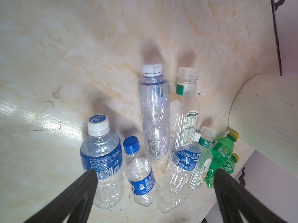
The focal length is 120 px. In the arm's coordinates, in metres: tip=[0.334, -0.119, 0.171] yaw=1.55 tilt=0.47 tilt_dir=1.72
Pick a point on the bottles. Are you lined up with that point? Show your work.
Bottles: pixel (153, 115)
Going straight down, the gripper lands at: (112, 104)
Gap right in the picture ≈ 0.059 m
Gap up in the picture ≈ -0.014 m
Picture right, in the arm's axes = (cos(yaw), sin(yaw)) = (cos(1.55), sin(1.55)) = (0.021, 1.000)
Picture up, in the arm's axes = (-sin(yaw), cos(yaw)) = (-1.000, 0.021)
Move = gap right × picture right + gap up × picture up = 0.059 × (0.021, 1.000) + (-0.014) × (-1.000, 0.021) = (0.015, 0.059) m
Goal = tip + move = (0.334, -0.119) + (0.015, 0.059) = (0.349, -0.060) m
Length of the move = √(0.015² + 0.059²) = 0.061 m
Lined up (within 0.02 m)? 0.061 ≥ 0.02, so no
